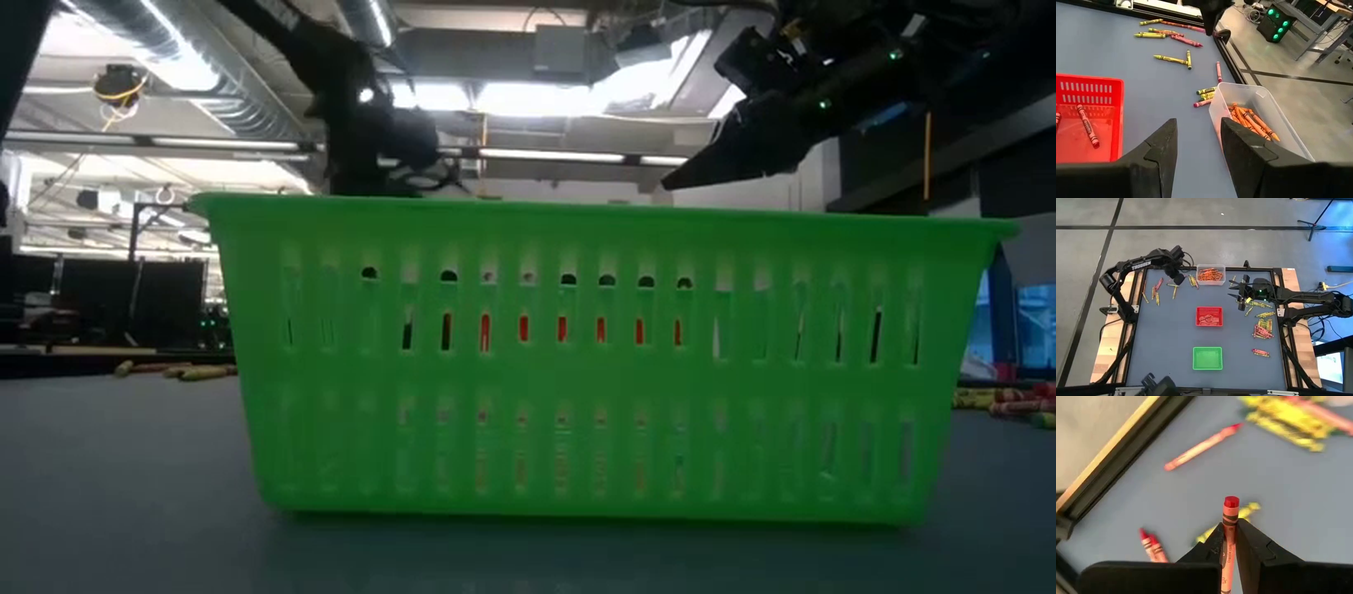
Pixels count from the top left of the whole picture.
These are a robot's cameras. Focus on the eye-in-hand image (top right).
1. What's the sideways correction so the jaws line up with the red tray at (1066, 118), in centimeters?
From here, 19.2 cm to the left.
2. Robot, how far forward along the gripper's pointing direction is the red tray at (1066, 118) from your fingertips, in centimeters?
The red tray at (1066, 118): 15.2 cm.
